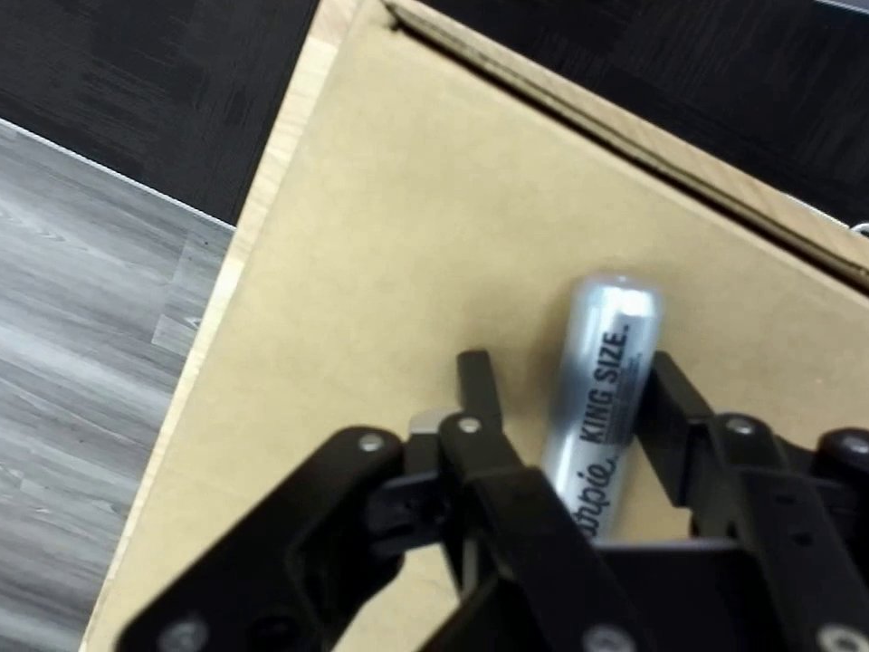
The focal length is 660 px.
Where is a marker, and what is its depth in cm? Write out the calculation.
Pixel: (605, 380)
Edge pixels: (557, 398), (636, 413)
Apparent span = sqrt((636 - 557)**2 + (413 - 398)**2) = 80 px
Real span ~ 1.9 cm
Depth = focal length * real span / apparent span = 660 * 1.9 / 80 = 15.7 cm
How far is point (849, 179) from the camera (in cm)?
110.5
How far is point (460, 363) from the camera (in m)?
0.158
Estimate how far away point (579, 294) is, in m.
0.160
